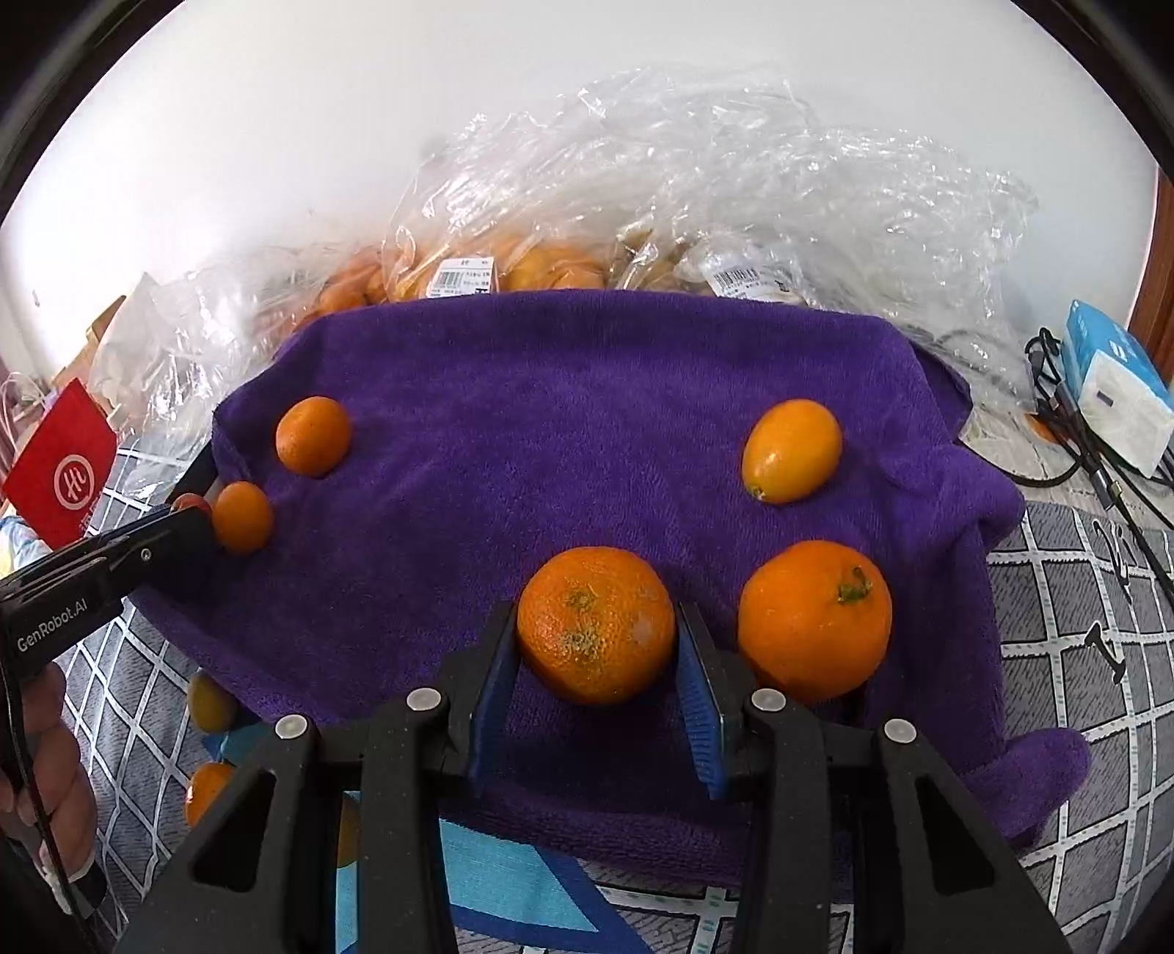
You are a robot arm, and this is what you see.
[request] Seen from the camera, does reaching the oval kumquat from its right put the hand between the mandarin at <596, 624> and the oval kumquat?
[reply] no
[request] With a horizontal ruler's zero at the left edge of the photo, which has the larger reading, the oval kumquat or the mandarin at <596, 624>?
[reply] the oval kumquat
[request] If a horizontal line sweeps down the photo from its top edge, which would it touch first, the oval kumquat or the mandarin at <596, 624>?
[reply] the oval kumquat
